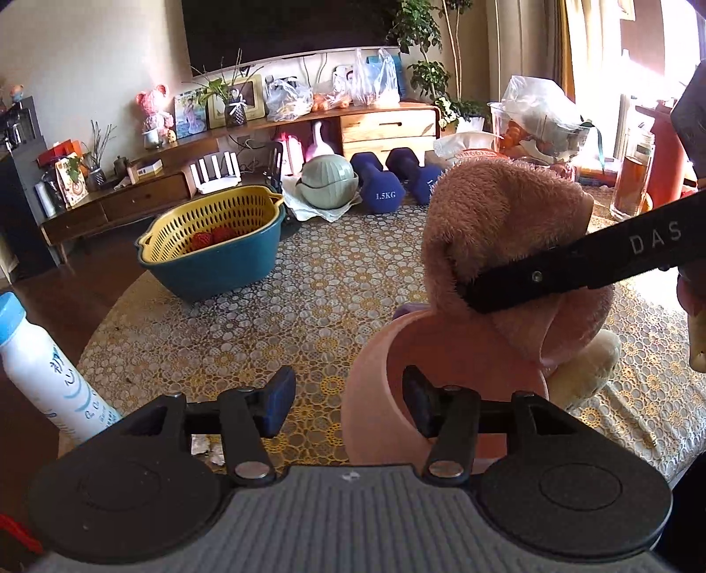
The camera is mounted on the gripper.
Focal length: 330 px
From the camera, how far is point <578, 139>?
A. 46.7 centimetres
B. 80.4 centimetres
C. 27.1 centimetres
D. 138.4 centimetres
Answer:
A. 46.7 centimetres
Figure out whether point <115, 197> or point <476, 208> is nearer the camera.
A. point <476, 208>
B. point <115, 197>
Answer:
A. point <476, 208>
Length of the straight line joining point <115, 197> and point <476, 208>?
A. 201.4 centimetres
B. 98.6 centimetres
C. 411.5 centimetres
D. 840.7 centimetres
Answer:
A. 201.4 centimetres
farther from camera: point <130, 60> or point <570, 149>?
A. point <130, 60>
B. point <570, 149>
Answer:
A. point <130, 60>
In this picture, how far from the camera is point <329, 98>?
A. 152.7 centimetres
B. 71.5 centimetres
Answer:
A. 152.7 centimetres
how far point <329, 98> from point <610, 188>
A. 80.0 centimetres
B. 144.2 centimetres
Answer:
B. 144.2 centimetres
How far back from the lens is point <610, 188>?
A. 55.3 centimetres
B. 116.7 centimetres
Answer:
A. 55.3 centimetres
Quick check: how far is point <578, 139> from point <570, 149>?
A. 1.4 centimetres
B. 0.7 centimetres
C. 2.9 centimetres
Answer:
C. 2.9 centimetres
